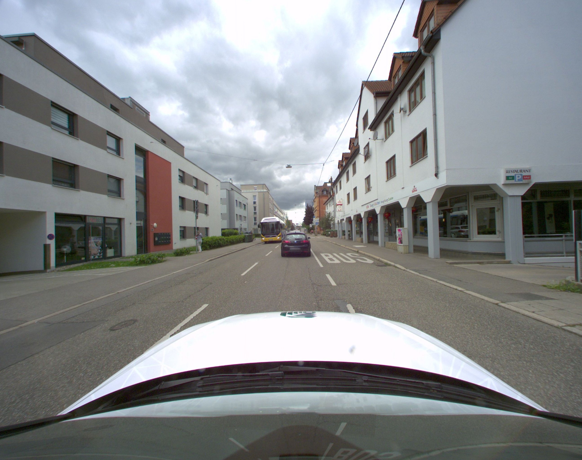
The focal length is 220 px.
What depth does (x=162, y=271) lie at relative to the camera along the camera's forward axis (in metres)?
9.15

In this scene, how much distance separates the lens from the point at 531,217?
39.6 ft

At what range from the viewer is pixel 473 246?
10.8 metres

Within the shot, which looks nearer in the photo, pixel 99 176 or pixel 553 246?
pixel 553 246

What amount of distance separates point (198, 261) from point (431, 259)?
1166 cm

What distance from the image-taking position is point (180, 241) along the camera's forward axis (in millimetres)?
22024

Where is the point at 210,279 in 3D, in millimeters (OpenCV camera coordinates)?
(-2839, 1698, 7324)

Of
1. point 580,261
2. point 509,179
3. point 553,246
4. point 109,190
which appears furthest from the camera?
point 109,190

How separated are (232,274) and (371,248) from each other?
432 inches

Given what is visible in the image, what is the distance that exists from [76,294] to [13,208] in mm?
7276

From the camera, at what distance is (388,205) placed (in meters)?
15.6

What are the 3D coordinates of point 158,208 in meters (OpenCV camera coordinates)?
(-11.81, -1.75, 18.78)

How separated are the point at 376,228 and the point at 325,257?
15171 millimetres

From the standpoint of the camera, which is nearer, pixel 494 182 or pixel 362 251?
pixel 494 182

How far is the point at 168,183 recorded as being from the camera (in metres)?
20.4

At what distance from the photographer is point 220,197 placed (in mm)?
34027

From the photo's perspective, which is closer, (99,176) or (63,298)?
(63,298)

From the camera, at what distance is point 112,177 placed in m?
14.4

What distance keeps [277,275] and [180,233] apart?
19.3 m

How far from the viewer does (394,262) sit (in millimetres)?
9455

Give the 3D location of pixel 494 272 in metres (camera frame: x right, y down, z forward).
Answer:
(6.40, 1.39, 6.99)

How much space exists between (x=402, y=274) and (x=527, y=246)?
745cm

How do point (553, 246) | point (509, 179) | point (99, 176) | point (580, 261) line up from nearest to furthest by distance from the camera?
point (580, 261) < point (509, 179) < point (553, 246) < point (99, 176)
